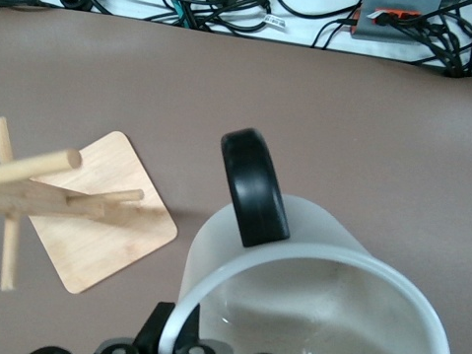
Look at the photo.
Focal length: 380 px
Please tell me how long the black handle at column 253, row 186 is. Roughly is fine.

Approximately 4 cm.

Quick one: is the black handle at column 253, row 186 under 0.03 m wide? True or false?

true

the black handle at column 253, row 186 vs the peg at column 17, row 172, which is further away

The peg is the more distant one.

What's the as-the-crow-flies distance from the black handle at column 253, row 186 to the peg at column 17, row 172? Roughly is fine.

Around 11 cm, point to point.

